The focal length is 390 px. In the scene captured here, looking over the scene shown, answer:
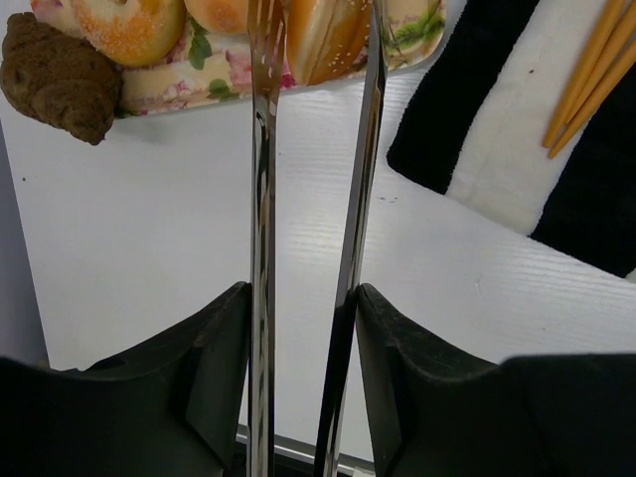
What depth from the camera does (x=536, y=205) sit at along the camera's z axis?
24.1 centimetres

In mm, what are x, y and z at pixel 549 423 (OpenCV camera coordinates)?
(18, 14, 31)

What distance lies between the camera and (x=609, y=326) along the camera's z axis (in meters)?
0.256

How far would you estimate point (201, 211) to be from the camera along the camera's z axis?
0.322 meters

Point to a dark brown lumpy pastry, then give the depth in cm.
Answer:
[62, 75], 25.4 cm

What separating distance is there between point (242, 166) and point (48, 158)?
0.198 metres

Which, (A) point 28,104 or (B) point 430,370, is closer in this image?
(B) point 430,370

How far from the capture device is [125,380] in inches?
2.04

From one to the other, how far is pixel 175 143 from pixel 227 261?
0.104m

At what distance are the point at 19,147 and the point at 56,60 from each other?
0.479ft

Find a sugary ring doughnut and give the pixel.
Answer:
[129,25]

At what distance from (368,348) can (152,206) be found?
11.08 inches

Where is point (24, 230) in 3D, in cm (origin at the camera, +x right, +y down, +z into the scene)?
(-30.0, -1.4, 38.9)

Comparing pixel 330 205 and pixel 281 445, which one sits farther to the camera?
pixel 281 445

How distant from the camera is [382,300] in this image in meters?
0.115

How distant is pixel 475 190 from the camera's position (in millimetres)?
249

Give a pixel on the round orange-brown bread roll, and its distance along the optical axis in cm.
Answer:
(323,35), 21.1 cm

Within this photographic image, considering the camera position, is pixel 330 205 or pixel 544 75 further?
pixel 330 205

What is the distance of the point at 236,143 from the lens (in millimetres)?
295

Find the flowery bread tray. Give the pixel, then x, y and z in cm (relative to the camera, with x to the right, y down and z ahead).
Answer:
[199, 84], at (-9.0, -11.7, 28.5)

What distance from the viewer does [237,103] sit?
28.4 cm
